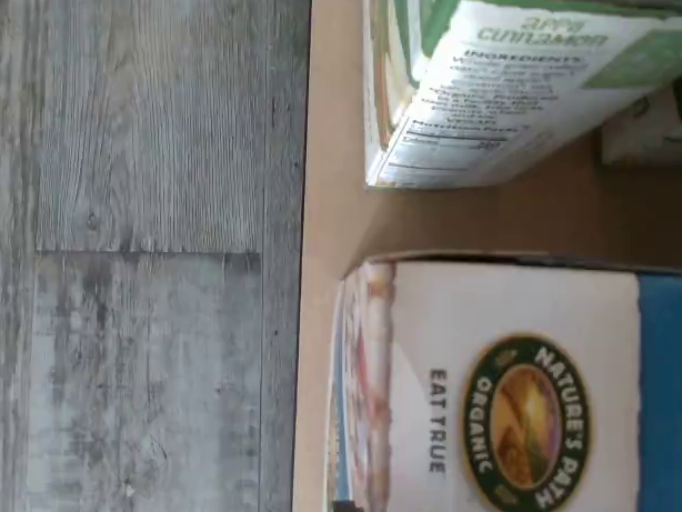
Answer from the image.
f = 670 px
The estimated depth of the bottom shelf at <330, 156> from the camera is 12.7 inches.
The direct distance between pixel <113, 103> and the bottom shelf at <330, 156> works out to 6.3 inches.
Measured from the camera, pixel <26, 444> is 15.3 inches away.
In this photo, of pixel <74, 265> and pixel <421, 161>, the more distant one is pixel <74, 265>.
